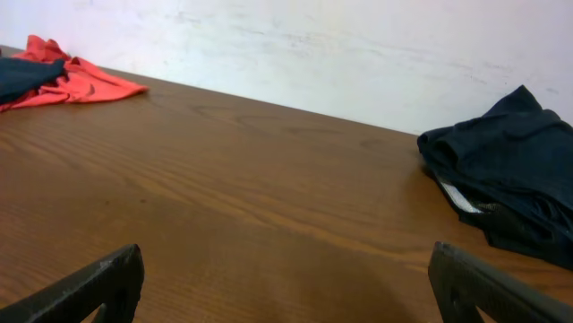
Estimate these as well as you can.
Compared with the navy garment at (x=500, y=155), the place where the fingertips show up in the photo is lower.
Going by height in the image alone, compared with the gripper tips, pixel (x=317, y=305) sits lower.
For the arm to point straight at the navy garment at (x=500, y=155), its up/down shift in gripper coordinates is 0.094 m down.
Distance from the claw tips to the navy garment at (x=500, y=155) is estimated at 0.447 m.
